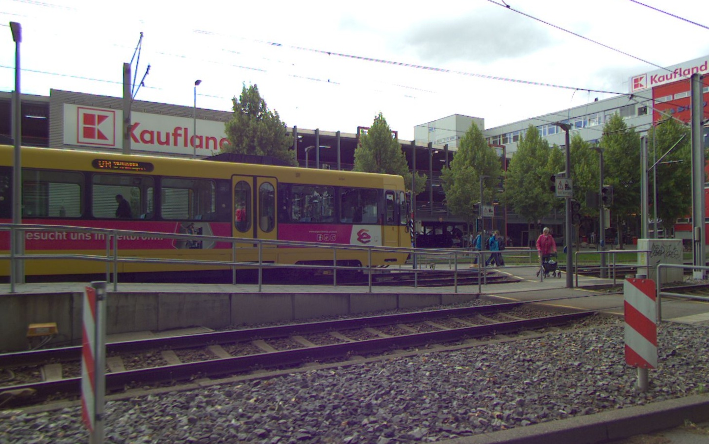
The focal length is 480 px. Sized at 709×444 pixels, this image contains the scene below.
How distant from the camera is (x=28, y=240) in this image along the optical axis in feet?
35.2

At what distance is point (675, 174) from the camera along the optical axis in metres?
46.9

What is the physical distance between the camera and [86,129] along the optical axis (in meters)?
34.4

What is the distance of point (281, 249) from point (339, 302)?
5592 millimetres

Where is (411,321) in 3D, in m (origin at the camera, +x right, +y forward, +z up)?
(0.98, 8.49, -1.67)

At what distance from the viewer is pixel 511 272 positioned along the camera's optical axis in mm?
18238

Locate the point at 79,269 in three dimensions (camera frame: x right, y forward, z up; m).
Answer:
(-6.86, 11.49, -1.14)

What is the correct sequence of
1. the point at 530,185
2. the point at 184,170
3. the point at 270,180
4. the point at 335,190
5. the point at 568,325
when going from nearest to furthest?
1. the point at 568,325
2. the point at 184,170
3. the point at 270,180
4. the point at 335,190
5. the point at 530,185

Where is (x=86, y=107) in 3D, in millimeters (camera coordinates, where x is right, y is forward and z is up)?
(-19870, 34412, 8127)

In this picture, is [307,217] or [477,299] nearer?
[477,299]

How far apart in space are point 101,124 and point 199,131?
745cm

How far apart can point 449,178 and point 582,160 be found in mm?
11396

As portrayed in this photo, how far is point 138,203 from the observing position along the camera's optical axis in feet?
48.0

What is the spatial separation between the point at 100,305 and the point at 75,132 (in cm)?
3273

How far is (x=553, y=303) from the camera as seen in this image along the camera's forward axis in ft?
32.1

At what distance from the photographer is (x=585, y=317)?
8.80m

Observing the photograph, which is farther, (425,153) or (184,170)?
(425,153)

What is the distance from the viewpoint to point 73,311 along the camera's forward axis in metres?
6.67

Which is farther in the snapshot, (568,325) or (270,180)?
(270,180)

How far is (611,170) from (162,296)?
49693mm

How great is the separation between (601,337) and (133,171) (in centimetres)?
1096

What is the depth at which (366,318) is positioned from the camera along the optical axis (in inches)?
320

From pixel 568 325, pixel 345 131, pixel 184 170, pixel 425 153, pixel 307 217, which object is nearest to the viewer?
pixel 568 325
